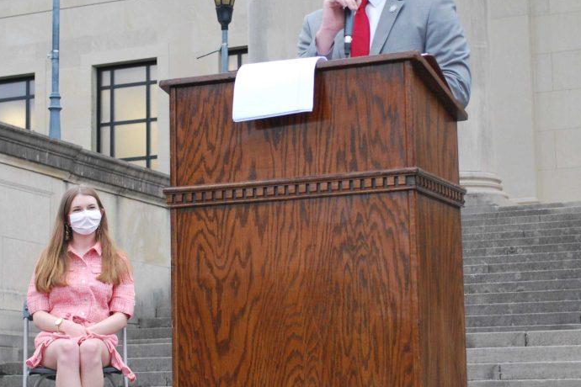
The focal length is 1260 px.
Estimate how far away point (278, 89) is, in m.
4.082
